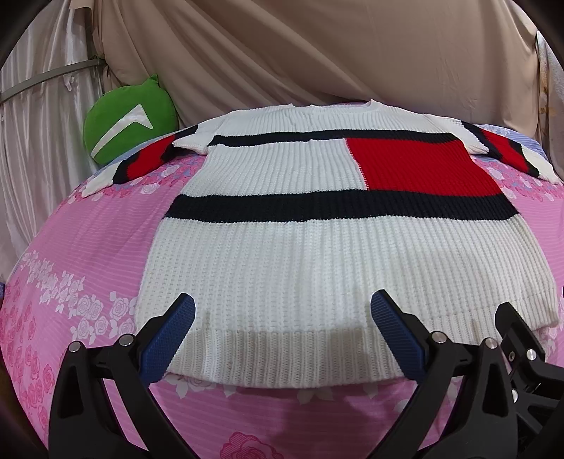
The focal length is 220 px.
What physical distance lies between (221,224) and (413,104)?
0.534 meters

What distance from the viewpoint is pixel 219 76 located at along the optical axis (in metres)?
0.471

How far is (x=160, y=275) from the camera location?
16.8cm

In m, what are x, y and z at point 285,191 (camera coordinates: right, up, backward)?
(0.005, 0.043, -0.238)

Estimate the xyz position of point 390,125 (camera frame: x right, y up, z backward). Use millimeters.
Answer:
(213, 205, -350)

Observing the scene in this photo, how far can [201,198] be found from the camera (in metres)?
0.245

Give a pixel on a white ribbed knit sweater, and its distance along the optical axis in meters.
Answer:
[282, 254], 0.176 meters

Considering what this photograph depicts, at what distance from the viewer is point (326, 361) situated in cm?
11.3

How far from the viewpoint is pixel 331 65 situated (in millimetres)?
382

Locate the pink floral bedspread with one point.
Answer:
(85,247)

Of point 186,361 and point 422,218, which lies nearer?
point 186,361

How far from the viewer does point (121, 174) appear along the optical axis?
0.381 m

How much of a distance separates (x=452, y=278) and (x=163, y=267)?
9.82 inches

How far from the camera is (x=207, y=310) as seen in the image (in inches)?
5.70

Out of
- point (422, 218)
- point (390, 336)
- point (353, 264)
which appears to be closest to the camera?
point (390, 336)

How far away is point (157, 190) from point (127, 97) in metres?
0.486

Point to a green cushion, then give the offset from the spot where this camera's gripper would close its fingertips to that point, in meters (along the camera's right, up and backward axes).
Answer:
(130, 120), offset (-0.470, 0.379, -0.360)

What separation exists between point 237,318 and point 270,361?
1.51 inches

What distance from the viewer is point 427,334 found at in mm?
67
